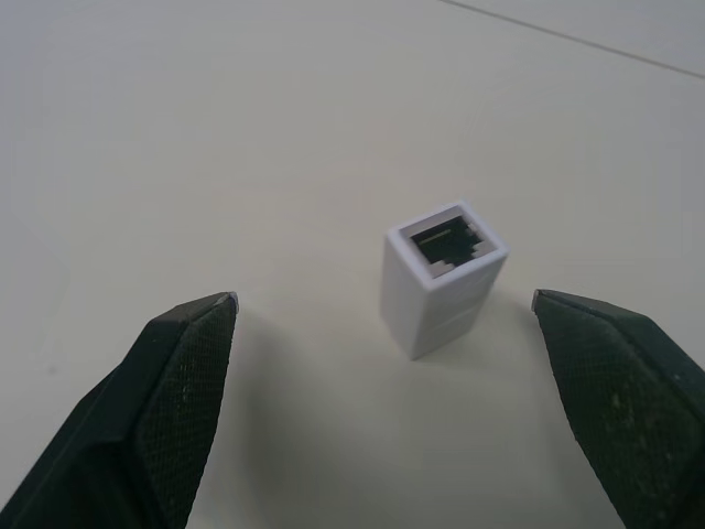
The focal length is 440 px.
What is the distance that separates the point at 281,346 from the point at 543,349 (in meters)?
0.06

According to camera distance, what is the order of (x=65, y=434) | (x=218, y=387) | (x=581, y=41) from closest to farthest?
(x=65, y=434)
(x=218, y=387)
(x=581, y=41)

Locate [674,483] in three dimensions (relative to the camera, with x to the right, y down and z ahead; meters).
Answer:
(0.043, 0.029, 0.057)

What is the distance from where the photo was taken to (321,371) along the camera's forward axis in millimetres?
104

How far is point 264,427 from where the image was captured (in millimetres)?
96

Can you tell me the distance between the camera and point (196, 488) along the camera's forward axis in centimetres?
7.3

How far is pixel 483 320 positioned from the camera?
110 mm

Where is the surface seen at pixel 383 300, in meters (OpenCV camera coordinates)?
(0.007, 0.008, 0.101)

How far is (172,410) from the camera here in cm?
6.5

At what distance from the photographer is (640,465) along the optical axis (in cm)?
6.3

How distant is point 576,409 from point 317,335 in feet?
0.19

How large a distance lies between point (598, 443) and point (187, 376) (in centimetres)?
7.0

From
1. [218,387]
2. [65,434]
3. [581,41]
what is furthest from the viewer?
[581,41]

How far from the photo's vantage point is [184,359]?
69mm

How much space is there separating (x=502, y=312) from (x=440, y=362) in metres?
0.02

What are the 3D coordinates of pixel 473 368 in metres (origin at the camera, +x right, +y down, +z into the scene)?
(0.029, 0.025, 0.104)

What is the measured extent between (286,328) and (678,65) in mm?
194

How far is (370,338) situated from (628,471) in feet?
0.19

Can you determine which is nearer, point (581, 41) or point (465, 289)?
point (465, 289)

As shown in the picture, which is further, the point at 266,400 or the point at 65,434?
the point at 266,400

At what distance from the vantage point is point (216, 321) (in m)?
0.09

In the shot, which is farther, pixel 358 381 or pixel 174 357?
pixel 358 381

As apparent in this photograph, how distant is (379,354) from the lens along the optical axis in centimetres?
10.7
